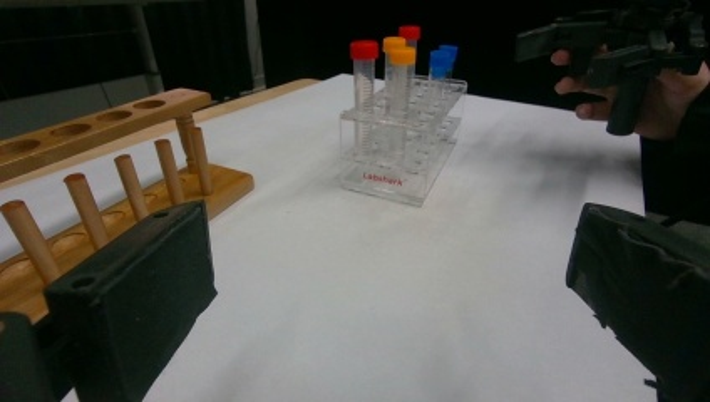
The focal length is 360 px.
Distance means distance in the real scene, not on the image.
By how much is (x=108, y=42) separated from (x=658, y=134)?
190.3 cm

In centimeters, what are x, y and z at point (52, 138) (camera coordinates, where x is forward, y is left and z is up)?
(21.8, 18.2, 3.8)

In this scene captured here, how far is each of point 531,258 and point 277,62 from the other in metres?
1.489

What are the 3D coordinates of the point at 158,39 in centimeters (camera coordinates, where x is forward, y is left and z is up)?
(200.9, 108.9, 90.1)

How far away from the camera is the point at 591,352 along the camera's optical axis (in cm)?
19.5

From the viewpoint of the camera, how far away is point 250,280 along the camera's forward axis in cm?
23.7

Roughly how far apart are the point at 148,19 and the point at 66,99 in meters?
0.756

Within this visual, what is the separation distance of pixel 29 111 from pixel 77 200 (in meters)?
1.610

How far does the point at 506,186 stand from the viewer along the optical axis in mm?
348

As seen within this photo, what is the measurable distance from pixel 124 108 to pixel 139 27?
158.7cm

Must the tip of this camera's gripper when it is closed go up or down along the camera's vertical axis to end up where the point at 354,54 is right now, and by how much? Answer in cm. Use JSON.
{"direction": "up", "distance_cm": 12.0}

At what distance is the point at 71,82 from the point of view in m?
1.492

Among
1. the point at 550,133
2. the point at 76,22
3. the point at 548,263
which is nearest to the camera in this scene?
the point at 548,263

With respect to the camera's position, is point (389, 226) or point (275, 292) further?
point (389, 226)

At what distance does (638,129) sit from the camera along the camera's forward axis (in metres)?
0.366

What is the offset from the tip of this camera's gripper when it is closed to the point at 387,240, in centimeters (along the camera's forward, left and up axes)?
(16.4, -1.5, -2.3)

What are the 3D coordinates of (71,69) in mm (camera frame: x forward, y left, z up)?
(1480, 1162, 541)

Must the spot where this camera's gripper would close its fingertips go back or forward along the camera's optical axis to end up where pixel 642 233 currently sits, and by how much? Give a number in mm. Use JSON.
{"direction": "back", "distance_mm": 48}

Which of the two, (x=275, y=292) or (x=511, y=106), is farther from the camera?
(x=511, y=106)

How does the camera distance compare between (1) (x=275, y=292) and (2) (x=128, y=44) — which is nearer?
(1) (x=275, y=292)

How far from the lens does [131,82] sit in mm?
1604

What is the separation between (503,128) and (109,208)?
44.9 cm

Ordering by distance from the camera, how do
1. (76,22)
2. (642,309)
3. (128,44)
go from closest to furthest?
(642,309) → (76,22) → (128,44)

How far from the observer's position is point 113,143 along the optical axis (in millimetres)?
473

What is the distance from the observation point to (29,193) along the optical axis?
330 mm

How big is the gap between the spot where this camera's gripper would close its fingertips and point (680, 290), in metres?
0.069

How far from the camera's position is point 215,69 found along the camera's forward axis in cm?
236.1
